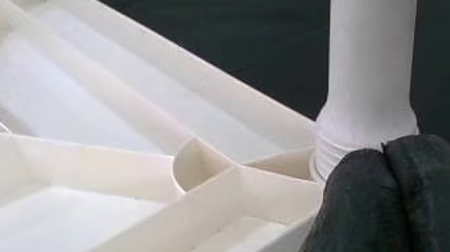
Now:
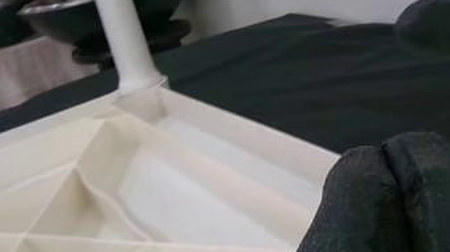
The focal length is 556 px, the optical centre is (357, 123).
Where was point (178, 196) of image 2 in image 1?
[53, 83]
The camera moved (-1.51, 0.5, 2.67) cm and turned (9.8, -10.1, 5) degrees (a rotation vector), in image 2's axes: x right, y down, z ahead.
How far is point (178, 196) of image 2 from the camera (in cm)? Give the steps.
In image 1: (53, 83)
Lens distortion: small
Corrected for the turn = (53, 83) rotated by (-9.8, 10.1, -5) degrees = (171, 199)
Shift in x = 171 - 178 = -7 px, too small to triangulate
Estimated depth: about 35.9 cm
